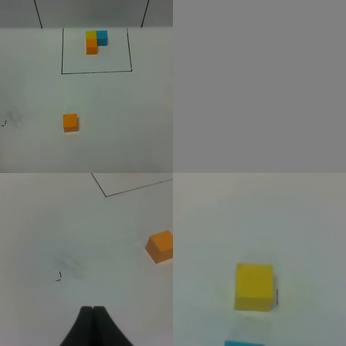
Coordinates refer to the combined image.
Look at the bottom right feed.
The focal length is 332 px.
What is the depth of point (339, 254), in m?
0.40
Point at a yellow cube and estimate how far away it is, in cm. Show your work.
Location: (254, 286)
Edge pixels: (254, 311), (256, 263)
Apparent size = sqrt((256 - 254)^2 + (311 - 263)^2) = 48 px
True size ≈ 5.2 cm
Distance from the camera = focal length * true size / apparent size = 332 * 5.2 / 48 = 36.0 cm
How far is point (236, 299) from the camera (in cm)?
33.8
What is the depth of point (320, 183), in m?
0.45
